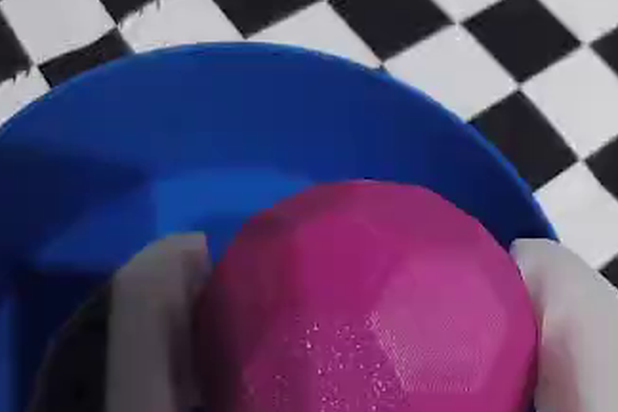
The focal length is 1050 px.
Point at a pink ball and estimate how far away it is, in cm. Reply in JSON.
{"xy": [365, 325], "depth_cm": 10.0}
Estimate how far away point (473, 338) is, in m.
0.103
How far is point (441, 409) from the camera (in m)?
0.100
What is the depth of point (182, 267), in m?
0.118
